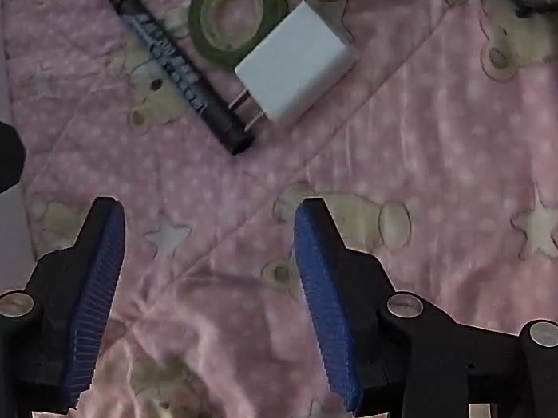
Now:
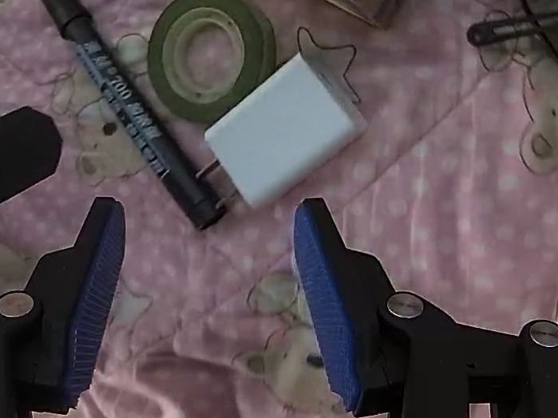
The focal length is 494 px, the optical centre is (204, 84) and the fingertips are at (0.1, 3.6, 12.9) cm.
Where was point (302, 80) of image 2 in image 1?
[307, 18]
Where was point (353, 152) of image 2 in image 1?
[350, 78]
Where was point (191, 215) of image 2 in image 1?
[224, 142]
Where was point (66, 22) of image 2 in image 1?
[120, 1]
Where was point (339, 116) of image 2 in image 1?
[338, 44]
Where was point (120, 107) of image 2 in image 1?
[167, 60]
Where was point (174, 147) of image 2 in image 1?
[210, 90]
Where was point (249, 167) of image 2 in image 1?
[271, 92]
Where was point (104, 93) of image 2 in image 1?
[152, 53]
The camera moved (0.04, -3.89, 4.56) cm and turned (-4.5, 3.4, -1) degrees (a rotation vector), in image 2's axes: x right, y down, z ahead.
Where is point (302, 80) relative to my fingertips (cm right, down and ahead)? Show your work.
In image 1: (307, 18)
Lens distortion: small
Corrected for the turn = (307, 18) rotated by (4.5, -3.4, 1) degrees = (279, -20)
Shift in y = -20 − 80 = -100 px
Pixels from centre = -20 − 84 = -104 px
Depth = (focal length × move down − pixels from centre × move ahead) / shift = (494 × (-3.89) − (-104) × 4.56) / (-100) = (-1921.66 − (-474.24)) / (-100) = -1447.42 / (-100) = 14.5 cm
Right of the camera = (x − centre x) × depth / focal length = (302 − 204) × 14.5 / 494 = 2.9 cm
Down from the camera = (y − centre y) × depth / focal length = (80 − 84) × 14.5 / 494 = -0.1 cm
Offset = (right, down, depth) − fingertips = (2.9, -0.1, 14.5) − (0.1, 3.6, 12.9) = (2.8, -3.7, 1.6) cm
Is that point where the fingertips would close? no
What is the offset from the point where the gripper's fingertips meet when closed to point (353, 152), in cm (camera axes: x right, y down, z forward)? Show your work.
In image 1: (350, 78)
Lens distortion: small
Corrected for the turn = (350, 78) rotated by (4.5, -3.4, 1) degrees = (320, 42)
Shift in y = 42 − 152 = -110 px
Pixels from centre = 42 − 84 = -42 px
Depth = (focal length × move down − pixels from centre × move ahead) / shift = (494 × (-3.89) − (-42) × 4.56) / (-110) = (-1921.66 − (-191.52)) / (-110) = -1730.14 / (-110) = 15.7 cm
Right of the camera ≈ 4.9 cm
Down from the camera ≈ 2.3 cm
Offset = (right, down, depth) − fingertips = (4.9, 2.3, 15.7) − (0.1, 3.6, 12.9) = (4.8, -1.3, 2.8) cm
Is that point where the fingertips would close? no
